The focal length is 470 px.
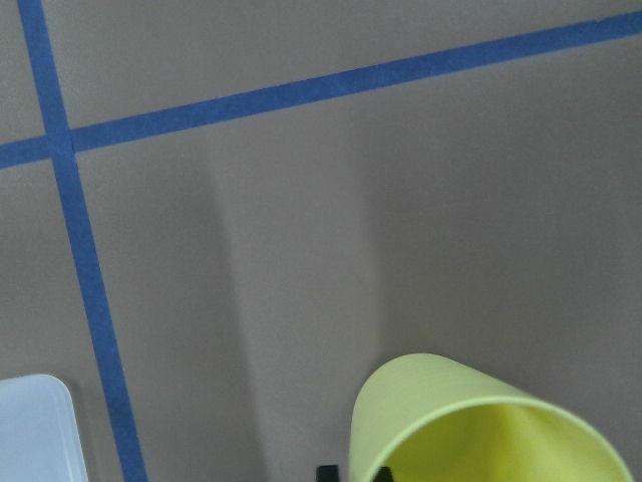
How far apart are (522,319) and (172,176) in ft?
0.52

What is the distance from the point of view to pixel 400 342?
198mm

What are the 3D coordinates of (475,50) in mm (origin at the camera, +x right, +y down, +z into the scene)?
(65, -81, 195)

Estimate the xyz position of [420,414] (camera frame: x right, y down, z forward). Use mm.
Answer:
(30, 52, 142)

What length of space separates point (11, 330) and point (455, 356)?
18.8 cm

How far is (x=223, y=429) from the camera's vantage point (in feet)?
0.65

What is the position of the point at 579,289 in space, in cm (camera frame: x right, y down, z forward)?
(11.0, 2.0, 19.8)

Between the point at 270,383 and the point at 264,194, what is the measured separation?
0.262 feet

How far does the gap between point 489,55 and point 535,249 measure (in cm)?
8.4

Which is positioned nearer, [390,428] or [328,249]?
[390,428]

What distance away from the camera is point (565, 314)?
0.652 ft

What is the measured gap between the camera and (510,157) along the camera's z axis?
19.7cm

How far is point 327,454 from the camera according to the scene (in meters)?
0.20

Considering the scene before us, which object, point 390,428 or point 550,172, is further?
point 550,172

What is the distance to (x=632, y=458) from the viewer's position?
201 millimetres

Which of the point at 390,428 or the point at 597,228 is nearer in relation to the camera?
the point at 390,428

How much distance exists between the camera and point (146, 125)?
194 millimetres

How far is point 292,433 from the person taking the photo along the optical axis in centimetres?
19.9

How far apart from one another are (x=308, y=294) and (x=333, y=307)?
12 millimetres

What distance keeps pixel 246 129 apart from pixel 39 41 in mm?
93

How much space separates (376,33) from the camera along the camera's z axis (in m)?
0.19
